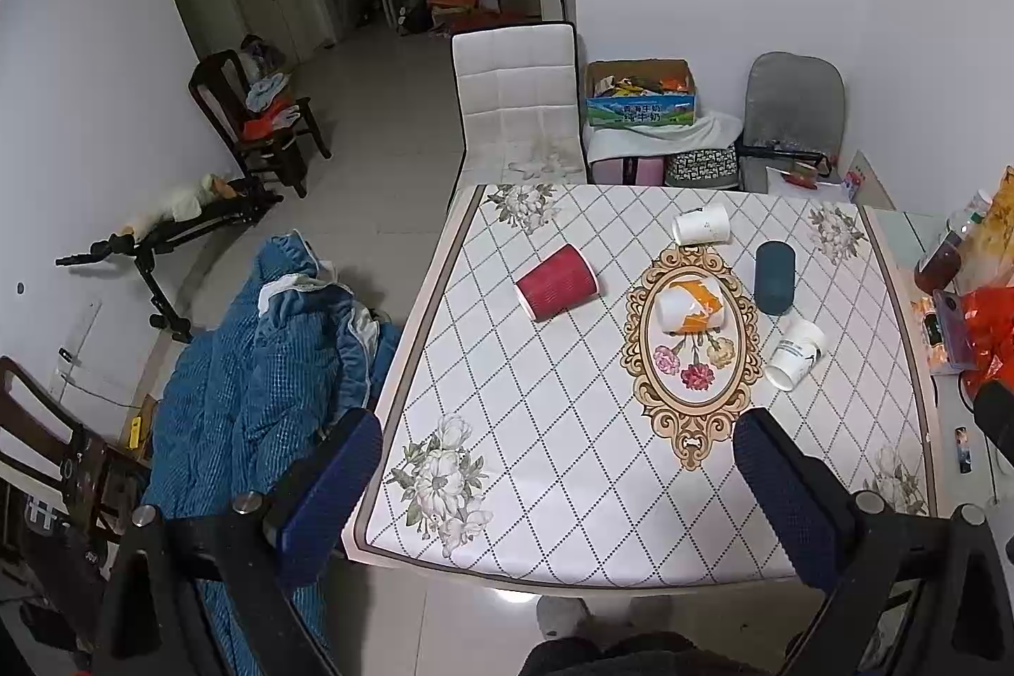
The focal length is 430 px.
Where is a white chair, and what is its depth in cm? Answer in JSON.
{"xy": [517, 96], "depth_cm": 134.5}
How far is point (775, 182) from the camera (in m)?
1.252
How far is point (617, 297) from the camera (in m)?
0.689
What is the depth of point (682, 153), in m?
1.290
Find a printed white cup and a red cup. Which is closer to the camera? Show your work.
Printed white cup: at (796, 353), depth ≈ 53.5 cm
Red cup: at (557, 282), depth ≈ 63.1 cm
Comparison: 53.5 < 63.1
Closer: printed white cup
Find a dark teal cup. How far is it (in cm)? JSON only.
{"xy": [775, 276], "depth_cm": 62.0}
